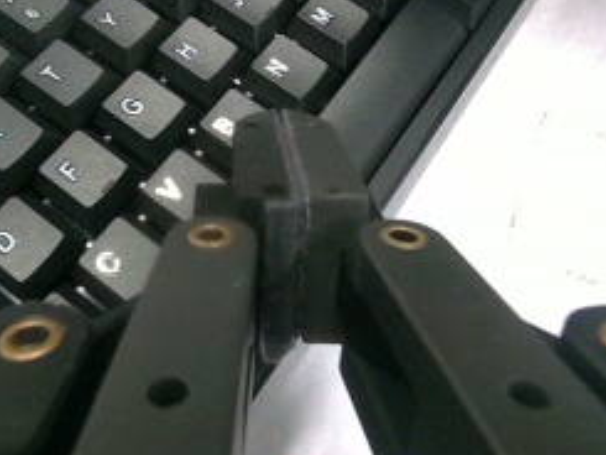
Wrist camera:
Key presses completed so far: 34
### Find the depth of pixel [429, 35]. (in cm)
13.2

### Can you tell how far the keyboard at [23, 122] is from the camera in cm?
10.5

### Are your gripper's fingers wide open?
No, they're closed together.

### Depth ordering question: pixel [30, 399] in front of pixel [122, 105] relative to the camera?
yes

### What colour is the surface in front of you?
White or light grey

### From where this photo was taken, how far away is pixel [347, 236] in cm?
8.1

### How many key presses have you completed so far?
34 key presses

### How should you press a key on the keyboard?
Keep the fingers closed and push straight down gently on the middle of one key.

